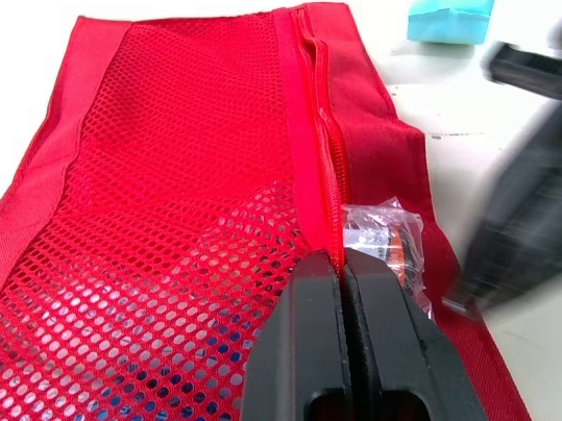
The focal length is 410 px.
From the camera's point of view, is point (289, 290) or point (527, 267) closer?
point (289, 290)

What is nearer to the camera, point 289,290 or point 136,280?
point 289,290

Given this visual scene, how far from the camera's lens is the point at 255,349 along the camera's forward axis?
0.215 ft

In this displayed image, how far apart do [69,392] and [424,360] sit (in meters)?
0.102

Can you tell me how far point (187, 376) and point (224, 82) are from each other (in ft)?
0.471

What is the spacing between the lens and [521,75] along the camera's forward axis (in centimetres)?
15.8

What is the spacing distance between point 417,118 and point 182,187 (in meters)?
0.122

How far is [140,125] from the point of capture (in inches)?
7.57

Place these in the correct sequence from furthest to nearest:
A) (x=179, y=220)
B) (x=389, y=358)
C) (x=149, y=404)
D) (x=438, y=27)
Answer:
(x=438, y=27) → (x=179, y=220) → (x=149, y=404) → (x=389, y=358)

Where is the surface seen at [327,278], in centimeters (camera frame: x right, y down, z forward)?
(0.9, 1.3, 7.6)

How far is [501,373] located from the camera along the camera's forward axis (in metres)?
0.117

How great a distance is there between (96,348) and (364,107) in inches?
5.42

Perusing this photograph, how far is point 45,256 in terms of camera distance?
5.81 inches

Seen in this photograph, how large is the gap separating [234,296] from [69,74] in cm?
17.5

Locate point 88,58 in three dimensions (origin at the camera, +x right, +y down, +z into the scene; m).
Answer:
(-0.106, -0.083, 0.229)

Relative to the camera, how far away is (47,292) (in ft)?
0.450

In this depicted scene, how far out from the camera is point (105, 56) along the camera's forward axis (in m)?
0.226

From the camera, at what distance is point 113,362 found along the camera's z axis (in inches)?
4.62

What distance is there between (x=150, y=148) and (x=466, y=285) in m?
0.138

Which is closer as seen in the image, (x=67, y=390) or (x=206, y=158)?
(x=67, y=390)

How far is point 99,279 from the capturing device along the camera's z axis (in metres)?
0.137

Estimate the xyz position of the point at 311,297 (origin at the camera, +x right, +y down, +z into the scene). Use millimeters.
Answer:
(5, 15, 71)

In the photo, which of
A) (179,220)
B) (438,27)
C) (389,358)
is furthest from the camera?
(438,27)
